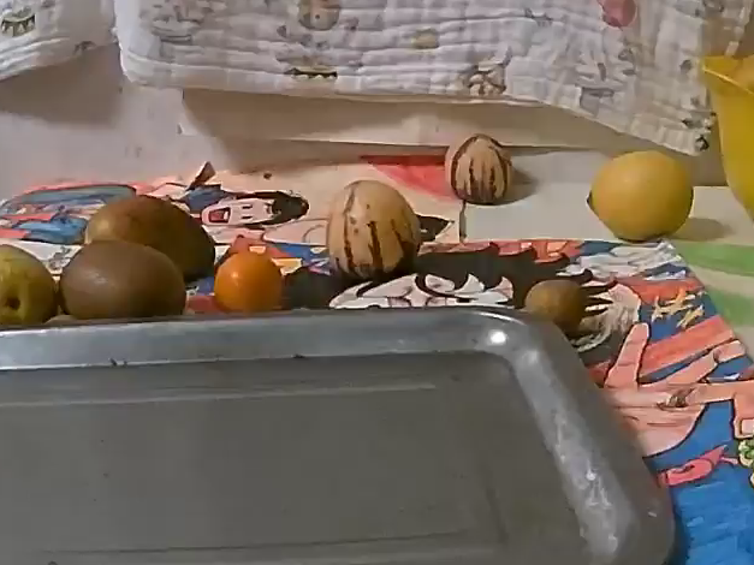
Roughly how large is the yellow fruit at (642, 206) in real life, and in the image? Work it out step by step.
Physical size ≈ 5.3 cm
Opposite edges: (632, 153), (649, 239)
Size in the image = √((649 - 632)² + (239 - 153)²) = 88 px
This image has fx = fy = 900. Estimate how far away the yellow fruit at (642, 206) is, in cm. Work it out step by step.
Depth = focal length · physical size / size in the image = 900 · 5.3 / 88 = 54.2 cm
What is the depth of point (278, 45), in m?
0.623
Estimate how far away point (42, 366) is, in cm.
38.5
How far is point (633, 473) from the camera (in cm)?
26.5
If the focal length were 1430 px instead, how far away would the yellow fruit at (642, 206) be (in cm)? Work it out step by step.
Depth = focal length · physical size / size in the image = 1430 · 5.3 / 88 = 86.1 cm
